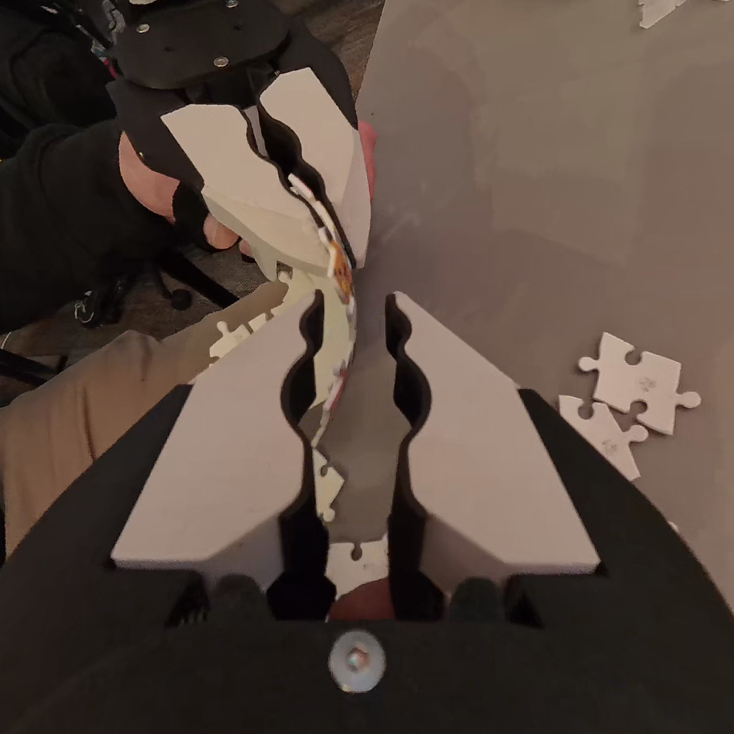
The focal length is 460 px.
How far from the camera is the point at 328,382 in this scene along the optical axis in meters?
0.159

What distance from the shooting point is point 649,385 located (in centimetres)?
17.1

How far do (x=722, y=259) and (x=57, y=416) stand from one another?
1.460 ft

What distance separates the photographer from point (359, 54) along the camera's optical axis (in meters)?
1.634

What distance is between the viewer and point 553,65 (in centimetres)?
26.7

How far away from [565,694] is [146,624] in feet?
0.155

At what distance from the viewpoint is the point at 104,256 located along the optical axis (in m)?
0.298

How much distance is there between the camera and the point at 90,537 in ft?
0.216

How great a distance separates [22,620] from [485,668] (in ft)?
0.179

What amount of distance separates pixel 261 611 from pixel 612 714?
3.9 centimetres

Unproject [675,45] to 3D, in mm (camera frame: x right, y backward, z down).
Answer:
(157, -232, -165)

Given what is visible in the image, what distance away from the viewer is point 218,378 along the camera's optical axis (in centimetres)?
9.5

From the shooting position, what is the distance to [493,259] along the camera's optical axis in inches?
8.87

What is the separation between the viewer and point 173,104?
0.565ft

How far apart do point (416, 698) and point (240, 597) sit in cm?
2.4

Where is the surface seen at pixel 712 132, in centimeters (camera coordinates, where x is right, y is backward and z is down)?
(14.7, -19.7, -10.1)

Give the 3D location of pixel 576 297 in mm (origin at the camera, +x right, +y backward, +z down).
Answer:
(89, -199, -30)
